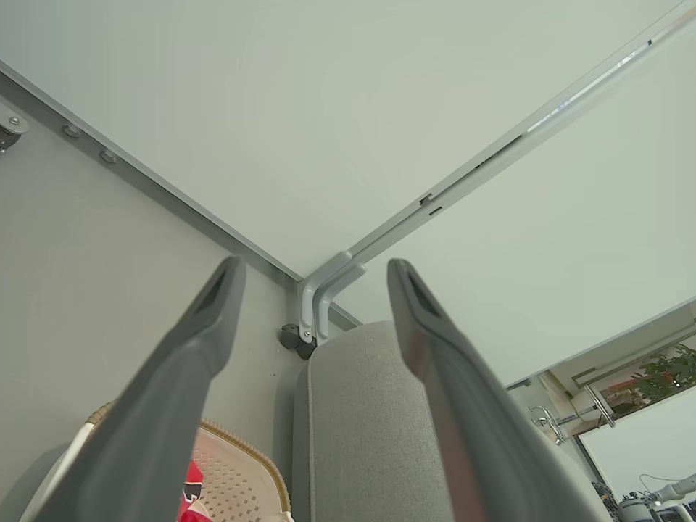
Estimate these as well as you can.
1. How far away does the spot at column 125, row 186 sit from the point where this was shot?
roughly 74.8 cm
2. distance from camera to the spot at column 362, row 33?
roughly 63.7 cm
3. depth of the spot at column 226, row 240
roughly 93.9 cm
